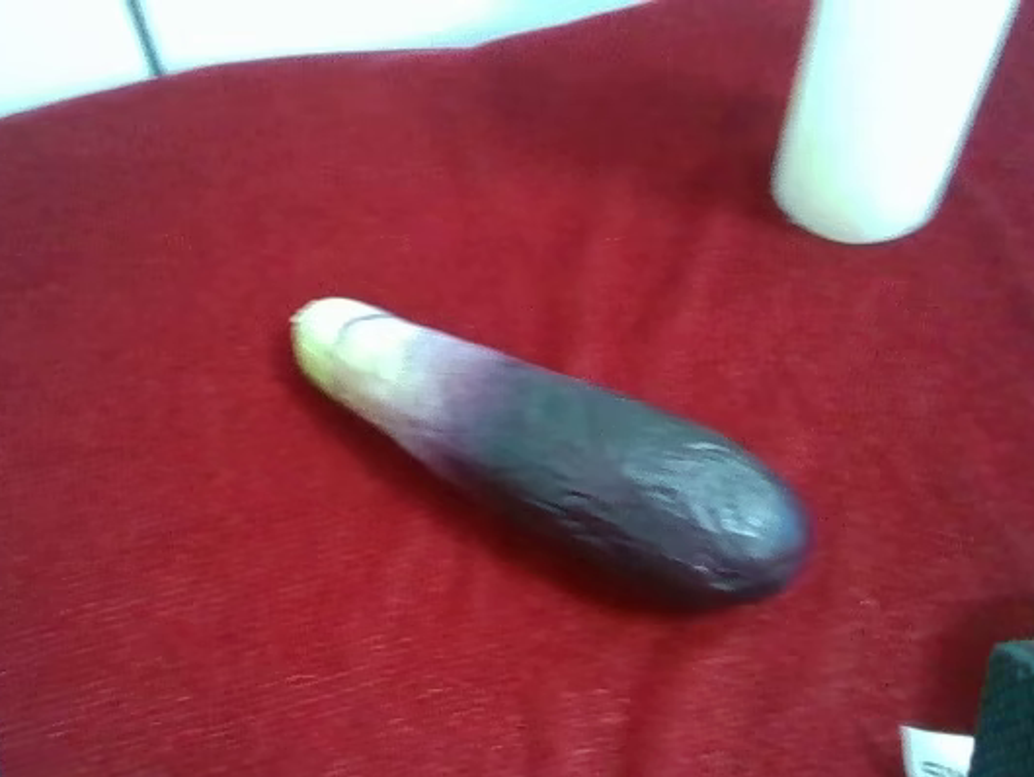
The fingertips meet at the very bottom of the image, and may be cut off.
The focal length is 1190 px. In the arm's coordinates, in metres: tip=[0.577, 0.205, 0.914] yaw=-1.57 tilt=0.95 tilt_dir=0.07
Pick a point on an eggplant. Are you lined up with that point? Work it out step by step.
Eggplant: at (648, 492)
Spot straight below the gripper: below the image
Error right in the image ≈ 0.031 m
Error up in the image ≈ 0.100 m
Image right, in the arm's axes = (cos(yaw), sin(yaw)) = (cos(-1.57), sin(-1.57)) = (0.001, -1.000)
Image up, in the arm's axes = (-sin(yaw), cos(yaw)) = (1.000, 0.001)
Move = error right × image right + error up × image up = 0.031 × (0.001, -1.000) + 0.100 × (1.000, 0.001) = (0.100, -0.031) m
New position = tip + move = (0.577, 0.205) + (0.100, -0.031) = (0.677, 0.174) m
Distance to move = √(0.100² + (-0.031)²) = 0.105 m
Lined up (within 0.02 m)? 0.105 ≥ 0.02, so no
